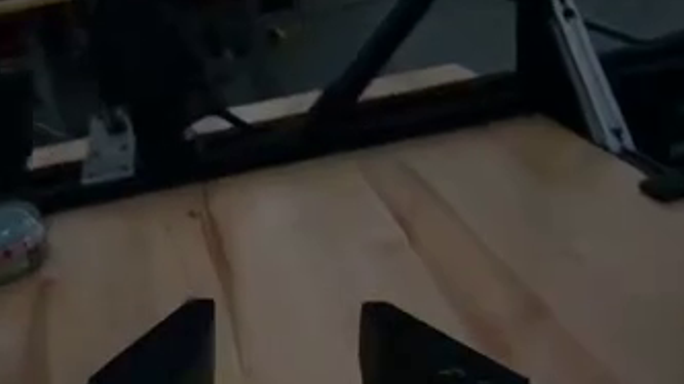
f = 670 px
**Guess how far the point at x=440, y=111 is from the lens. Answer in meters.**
0.665

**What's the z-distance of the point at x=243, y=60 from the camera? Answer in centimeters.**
311.7

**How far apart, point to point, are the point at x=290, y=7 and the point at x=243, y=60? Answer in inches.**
23.5

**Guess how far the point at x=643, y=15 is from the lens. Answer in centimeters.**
330.1

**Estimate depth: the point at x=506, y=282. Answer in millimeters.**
441

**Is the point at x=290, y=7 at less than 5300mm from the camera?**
yes

